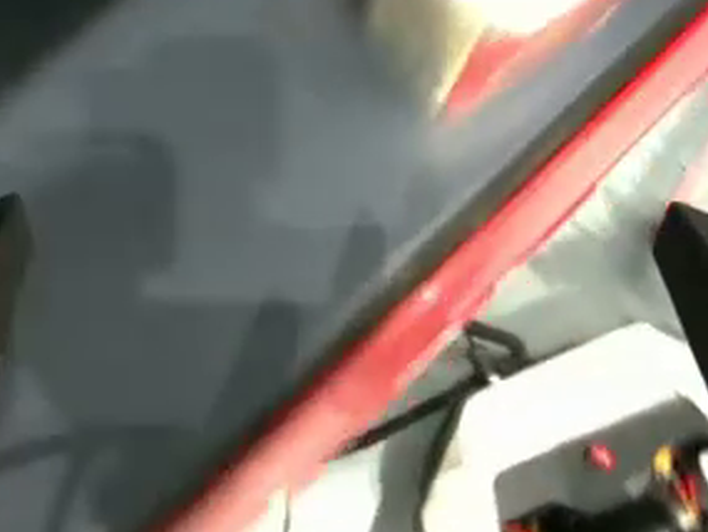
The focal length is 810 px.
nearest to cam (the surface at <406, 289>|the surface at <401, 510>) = The surface at <406, 289>
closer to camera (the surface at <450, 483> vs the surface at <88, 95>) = The surface at <88, 95>
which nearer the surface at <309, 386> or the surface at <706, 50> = The surface at <309, 386>
